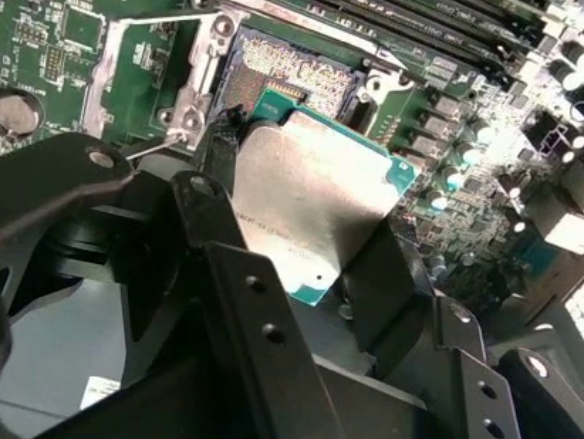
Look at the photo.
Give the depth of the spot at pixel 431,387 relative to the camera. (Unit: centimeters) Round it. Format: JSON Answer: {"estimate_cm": 10}
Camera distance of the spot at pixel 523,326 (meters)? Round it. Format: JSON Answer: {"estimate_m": 0.30}
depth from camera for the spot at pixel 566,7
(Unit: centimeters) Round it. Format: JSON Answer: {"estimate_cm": 24}
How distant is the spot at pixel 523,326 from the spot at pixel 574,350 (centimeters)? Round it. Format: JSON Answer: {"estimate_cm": 4}
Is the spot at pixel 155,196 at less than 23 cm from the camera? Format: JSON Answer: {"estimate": true}
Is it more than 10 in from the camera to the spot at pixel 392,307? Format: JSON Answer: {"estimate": false}
